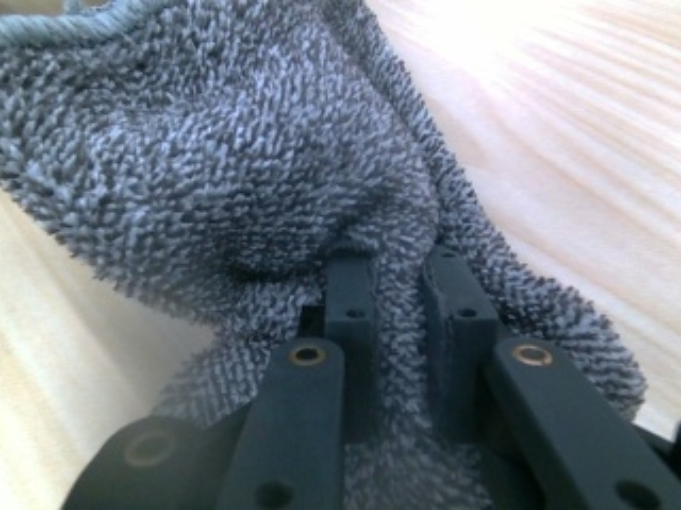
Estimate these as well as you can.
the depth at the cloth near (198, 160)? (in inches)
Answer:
It's roughly 3.3 in from the lens.
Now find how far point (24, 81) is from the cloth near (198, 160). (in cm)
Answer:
Estimated: 3.2 cm.
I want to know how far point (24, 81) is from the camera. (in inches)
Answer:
I'd say 3.2 in.
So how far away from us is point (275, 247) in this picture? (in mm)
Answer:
The depth is 91 mm.
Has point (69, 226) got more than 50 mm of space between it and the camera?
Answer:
Yes.
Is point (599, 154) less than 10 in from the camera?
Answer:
Yes.
